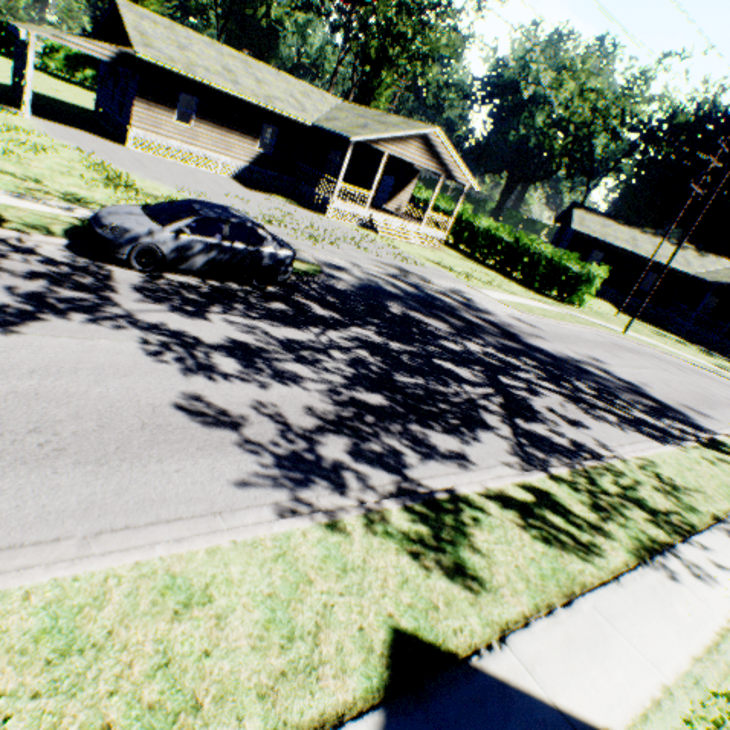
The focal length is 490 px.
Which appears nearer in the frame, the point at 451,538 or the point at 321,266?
the point at 451,538

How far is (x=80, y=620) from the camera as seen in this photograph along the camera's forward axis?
374 cm

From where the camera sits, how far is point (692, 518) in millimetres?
9846

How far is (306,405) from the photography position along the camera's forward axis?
832 cm

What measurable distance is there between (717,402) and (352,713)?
75.3 ft

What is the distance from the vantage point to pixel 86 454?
544cm

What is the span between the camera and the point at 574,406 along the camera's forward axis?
13.8 meters

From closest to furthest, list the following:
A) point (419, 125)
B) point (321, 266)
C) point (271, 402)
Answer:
point (271, 402) → point (321, 266) → point (419, 125)

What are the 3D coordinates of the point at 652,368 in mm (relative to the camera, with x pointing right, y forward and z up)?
(13016, 23039, -183)

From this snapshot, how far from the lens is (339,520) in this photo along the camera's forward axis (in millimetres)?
5944

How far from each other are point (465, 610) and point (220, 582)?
270 centimetres

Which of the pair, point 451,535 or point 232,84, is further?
point 232,84

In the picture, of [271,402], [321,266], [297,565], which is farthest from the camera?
[321,266]

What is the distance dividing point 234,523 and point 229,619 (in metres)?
1.28

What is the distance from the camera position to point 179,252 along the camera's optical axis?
36.4 feet

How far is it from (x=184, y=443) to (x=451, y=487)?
3986 mm

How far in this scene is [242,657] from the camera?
4.00 meters

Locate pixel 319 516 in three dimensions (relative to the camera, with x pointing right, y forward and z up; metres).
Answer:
(-0.56, 5.86, -1.83)

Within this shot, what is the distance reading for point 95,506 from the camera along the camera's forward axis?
16.0ft

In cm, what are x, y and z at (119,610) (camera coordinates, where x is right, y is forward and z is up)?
(-204, 394, -204)

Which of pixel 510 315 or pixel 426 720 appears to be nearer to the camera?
pixel 426 720

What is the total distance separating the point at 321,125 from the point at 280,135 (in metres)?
2.90

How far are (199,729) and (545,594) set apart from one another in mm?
4398
